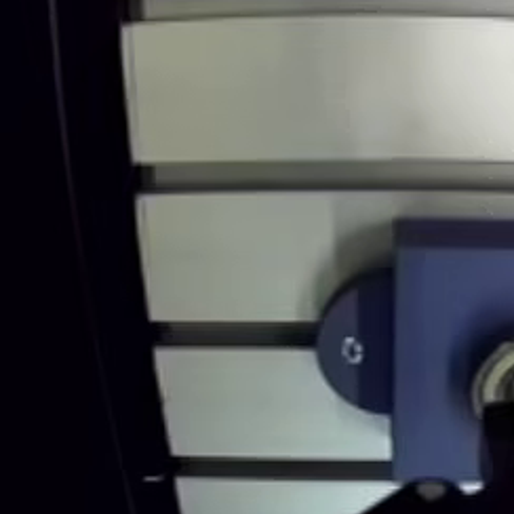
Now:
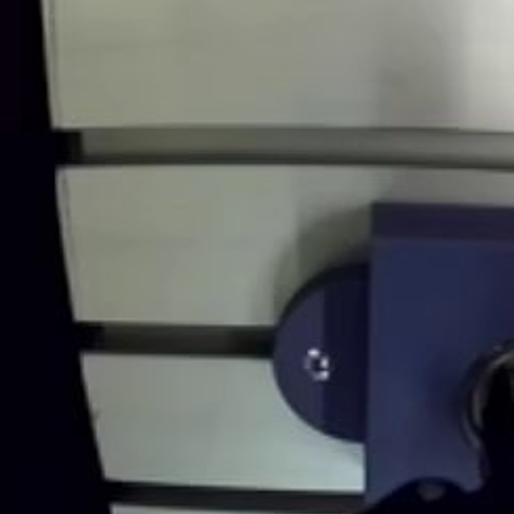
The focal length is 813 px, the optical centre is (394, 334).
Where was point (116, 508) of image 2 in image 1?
[180, 481]
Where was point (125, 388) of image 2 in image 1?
[191, 376]
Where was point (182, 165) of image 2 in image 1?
[240, 191]
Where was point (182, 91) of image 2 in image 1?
[240, 132]
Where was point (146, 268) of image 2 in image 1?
[210, 276]
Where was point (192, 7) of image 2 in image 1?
[247, 64]
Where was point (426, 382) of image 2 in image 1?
[442, 361]
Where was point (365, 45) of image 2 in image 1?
[387, 94]
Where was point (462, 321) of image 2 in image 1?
[469, 312]
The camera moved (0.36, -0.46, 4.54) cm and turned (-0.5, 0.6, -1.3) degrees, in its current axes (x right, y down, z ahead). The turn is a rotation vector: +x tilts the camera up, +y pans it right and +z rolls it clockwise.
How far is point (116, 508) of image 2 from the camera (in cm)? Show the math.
Match in image 1: (180, 481)
Lens distortion: too large to triangulate
Depth by eye ≈ 22.4 cm
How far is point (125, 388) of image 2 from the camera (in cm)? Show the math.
Match in image 1: (191, 376)
Lens distortion: too large to triangulate
Depth by eye ≈ 20.5 cm
